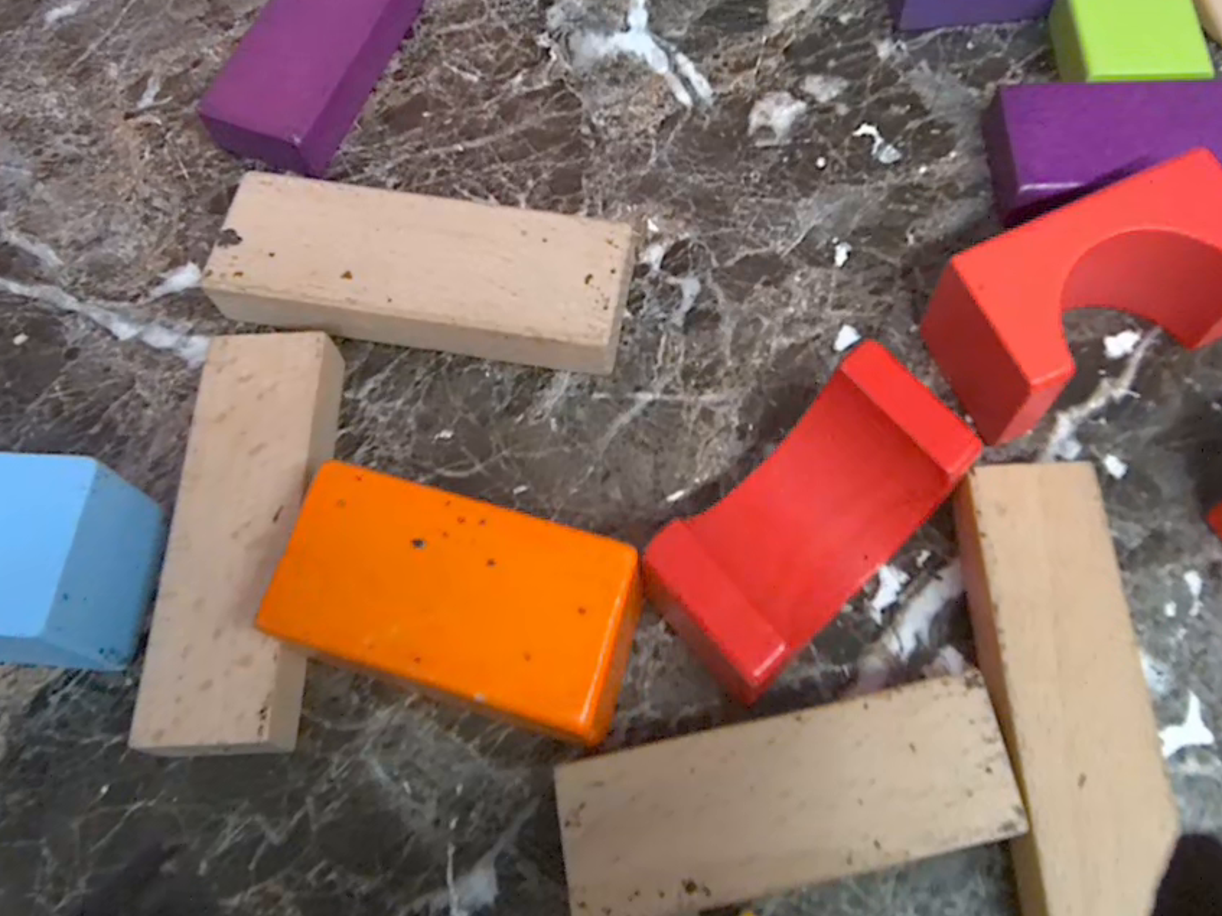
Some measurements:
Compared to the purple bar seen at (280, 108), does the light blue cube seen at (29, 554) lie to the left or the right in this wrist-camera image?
left

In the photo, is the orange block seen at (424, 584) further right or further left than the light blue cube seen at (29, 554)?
right

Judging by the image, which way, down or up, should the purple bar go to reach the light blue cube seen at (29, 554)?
down

